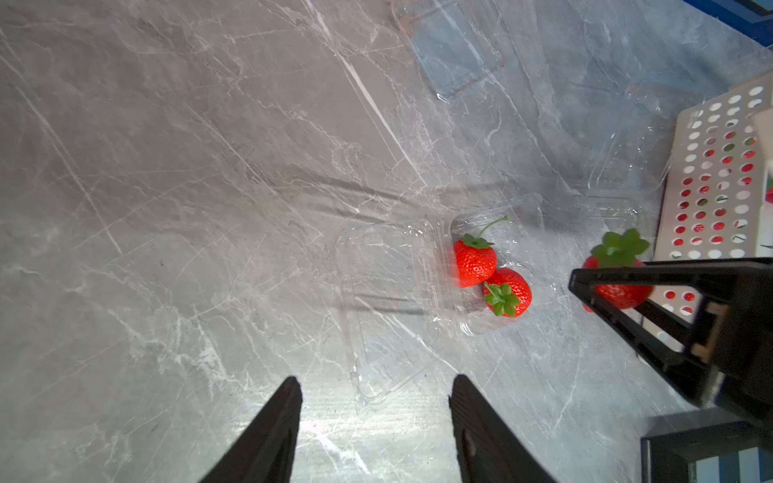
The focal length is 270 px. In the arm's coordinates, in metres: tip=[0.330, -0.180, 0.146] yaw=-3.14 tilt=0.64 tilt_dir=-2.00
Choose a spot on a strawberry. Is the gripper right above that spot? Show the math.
Strawberry: pixel (505, 289)
Where the gripper would land: (331, 320)
Error right in the picture ≈ 0.142 m
Error up in the picture ≈ 0.023 m
Picture right, in the arm's axes = (cos(yaw), sin(yaw)) = (cos(-3.14), sin(-3.14)) = (-1.000, -0.002)
Picture up, in the arm's axes = (-sin(yaw), cos(yaw)) = (0.002, -1.000)
Move = error right · picture right + error up · picture up = 0.142 · (-1.000, -0.002) + 0.023 · (0.002, -1.000) = (-0.142, -0.023) m
New position = tip + move = (0.330, -0.180) + (-0.142, -0.023) = (0.188, -0.203) m
Distance to move = √((-0.142)² + (-0.023)²) = 0.144 m
Lined up (within 0.02 m)? 0.144 ≥ 0.02, so no
